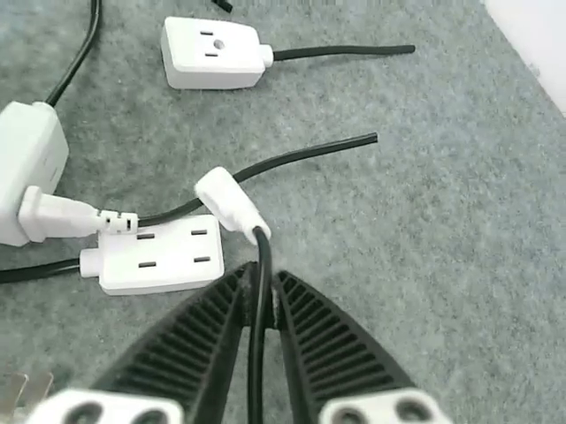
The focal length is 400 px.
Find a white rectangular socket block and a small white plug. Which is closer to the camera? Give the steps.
White rectangular socket block: at (172, 256), depth ≈ 16.6 cm
Small white plug: at (217, 189), depth ≈ 14.3 cm
Comparison: 14.3 < 16.6
Closer: small white plug
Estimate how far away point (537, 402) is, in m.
0.250
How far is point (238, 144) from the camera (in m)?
0.214
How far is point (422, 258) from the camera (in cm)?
24.4
